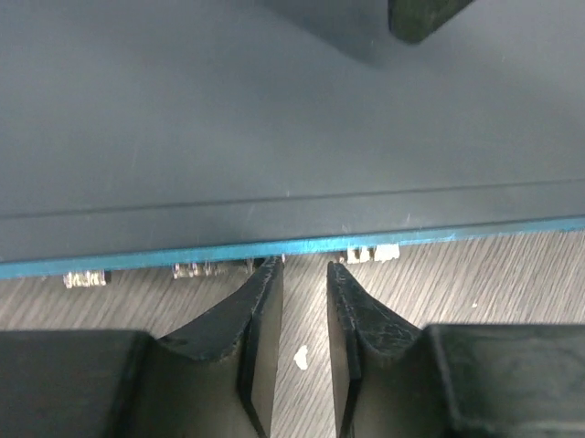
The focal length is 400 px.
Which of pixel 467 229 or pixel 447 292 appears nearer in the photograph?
pixel 467 229

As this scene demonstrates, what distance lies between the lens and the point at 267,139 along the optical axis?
0.15 meters

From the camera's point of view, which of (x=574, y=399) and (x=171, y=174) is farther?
(x=171, y=174)

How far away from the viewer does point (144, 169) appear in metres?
0.14

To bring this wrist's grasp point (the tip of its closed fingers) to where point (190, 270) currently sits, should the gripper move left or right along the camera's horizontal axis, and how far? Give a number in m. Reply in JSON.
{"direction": "left", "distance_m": 0.049}

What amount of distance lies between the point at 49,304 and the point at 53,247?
0.05 meters

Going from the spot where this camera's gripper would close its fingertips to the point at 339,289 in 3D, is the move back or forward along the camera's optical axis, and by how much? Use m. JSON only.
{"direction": "back", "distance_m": 0.042}

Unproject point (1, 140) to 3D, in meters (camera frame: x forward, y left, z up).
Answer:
(0.140, 0.101, 0.027)

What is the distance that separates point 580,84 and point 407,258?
0.369ft

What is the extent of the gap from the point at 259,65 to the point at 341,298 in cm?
10.1

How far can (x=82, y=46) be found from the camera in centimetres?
14.8

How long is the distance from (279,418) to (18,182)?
0.14 metres

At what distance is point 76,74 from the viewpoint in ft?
0.48

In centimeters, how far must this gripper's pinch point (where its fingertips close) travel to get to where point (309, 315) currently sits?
4.6

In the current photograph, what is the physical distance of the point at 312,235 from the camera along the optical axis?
148 mm

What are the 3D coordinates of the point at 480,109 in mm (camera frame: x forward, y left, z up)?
(165, -80, 47)

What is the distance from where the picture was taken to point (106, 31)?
15.0 centimetres

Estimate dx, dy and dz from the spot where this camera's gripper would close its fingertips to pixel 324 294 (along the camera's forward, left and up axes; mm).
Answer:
(39, -11, -17)

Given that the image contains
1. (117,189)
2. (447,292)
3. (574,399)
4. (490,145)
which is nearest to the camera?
(574,399)

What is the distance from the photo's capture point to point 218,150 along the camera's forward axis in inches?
5.86

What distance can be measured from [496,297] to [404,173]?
0.310ft

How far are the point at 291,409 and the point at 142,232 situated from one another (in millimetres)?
104

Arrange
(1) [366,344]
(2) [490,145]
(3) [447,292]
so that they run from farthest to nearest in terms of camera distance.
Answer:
(3) [447,292], (2) [490,145], (1) [366,344]

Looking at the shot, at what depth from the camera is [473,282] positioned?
0.20 meters

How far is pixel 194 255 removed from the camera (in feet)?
0.47

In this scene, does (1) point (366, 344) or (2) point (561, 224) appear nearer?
(1) point (366, 344)

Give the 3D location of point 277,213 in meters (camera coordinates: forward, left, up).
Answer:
(0.148, 0.005, 0.002)
